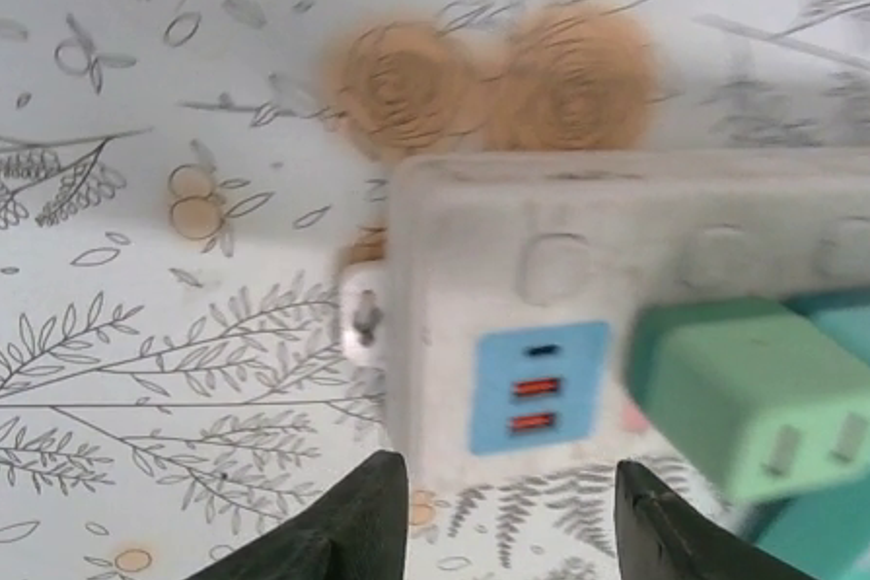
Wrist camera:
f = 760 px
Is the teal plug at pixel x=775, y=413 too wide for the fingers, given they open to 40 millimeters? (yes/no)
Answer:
Yes.
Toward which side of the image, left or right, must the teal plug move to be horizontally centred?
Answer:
Left.
